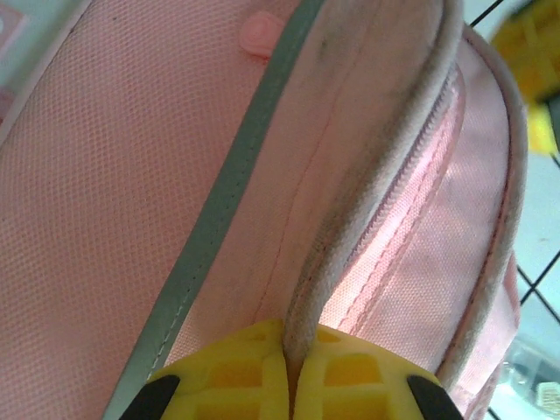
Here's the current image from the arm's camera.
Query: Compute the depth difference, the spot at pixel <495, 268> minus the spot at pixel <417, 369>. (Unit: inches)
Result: About 1.7 inches.
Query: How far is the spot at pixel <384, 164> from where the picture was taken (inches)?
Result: 3.2 inches.
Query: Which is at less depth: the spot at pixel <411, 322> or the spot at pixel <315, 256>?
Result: The spot at pixel <315, 256>, I think.
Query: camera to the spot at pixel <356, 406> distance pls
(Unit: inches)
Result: 2.3 inches from the camera.
